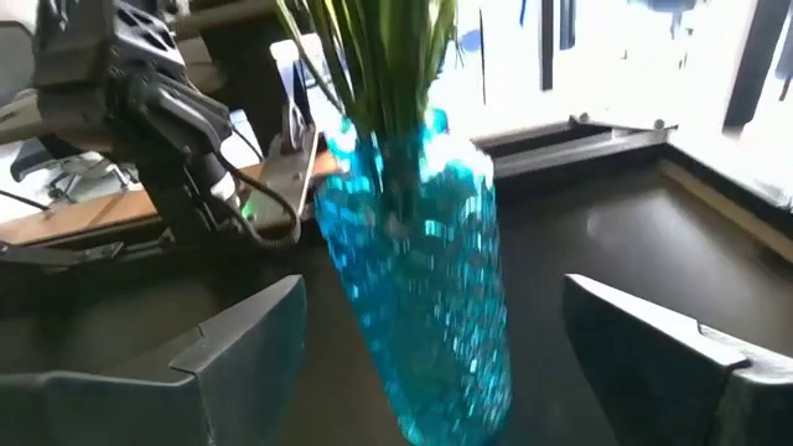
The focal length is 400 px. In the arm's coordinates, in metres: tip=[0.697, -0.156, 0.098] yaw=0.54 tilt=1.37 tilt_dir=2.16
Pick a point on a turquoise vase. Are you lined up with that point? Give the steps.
Turquoise vase: at (421, 285)
Going straight down, the gripper lands: below the picture
Offset right in the picture ≈ -0.006 m
Offset up in the picture ≈ 0.009 m
Picture right, in the arm's axes = (cos(yaw), sin(yaw)) = (cos(0.54), sin(0.54)) = (0.858, 0.514)
Picture up, in the arm's axes = (-sin(yaw), cos(yaw)) = (-0.514, 0.858)
Move = offset right × picture right + offset up × picture up = -0.006 × (0.858, 0.514) + 0.009 × (-0.514, 0.858) = (-0.010, 0.005) m
New position = tip + move = (0.697, -0.156) + (-0.010, 0.005) = (0.687, -0.151) m
Distance to move = √((-0.010)² + 0.005²) = 0.011 m
Lined up (within 0.02 m)? 0.011 < 0.02, so yes
